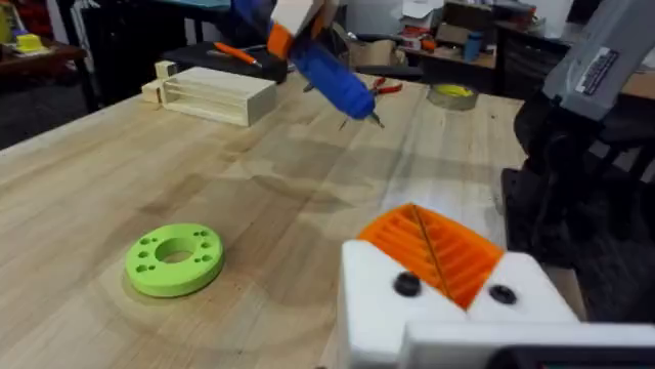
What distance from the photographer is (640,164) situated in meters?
1.722

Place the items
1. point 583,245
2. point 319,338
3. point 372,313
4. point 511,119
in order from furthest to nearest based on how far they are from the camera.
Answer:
1. point 583,245
2. point 511,119
3. point 319,338
4. point 372,313

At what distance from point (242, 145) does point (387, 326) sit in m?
0.537

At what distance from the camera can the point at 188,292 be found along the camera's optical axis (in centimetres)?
34.2

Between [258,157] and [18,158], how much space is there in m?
0.334

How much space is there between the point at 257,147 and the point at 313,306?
32.7 cm

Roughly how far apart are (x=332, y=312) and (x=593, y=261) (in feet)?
5.272

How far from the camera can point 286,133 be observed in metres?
0.649

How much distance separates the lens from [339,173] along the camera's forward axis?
0.547 meters

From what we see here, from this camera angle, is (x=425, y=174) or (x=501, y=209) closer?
(x=501, y=209)

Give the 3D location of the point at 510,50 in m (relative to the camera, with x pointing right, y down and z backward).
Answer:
(0.669, -0.495, -1.342)

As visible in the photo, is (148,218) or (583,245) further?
(583,245)

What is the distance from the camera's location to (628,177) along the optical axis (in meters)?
1.784

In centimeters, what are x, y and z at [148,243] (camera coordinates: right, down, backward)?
(-17.6, 5.5, -37.2)

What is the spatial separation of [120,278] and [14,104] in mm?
3088

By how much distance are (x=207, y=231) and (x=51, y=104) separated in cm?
298.6

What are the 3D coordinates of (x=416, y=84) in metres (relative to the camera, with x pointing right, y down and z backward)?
(0.228, -0.258, -0.929)

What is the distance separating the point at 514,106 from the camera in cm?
84.4

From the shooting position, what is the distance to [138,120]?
2.149 feet

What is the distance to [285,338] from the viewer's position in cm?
31.4

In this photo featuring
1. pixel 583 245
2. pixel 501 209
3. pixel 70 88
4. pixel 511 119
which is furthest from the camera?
pixel 70 88

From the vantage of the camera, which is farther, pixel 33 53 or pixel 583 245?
pixel 583 245

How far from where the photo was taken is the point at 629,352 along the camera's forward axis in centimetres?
7.9
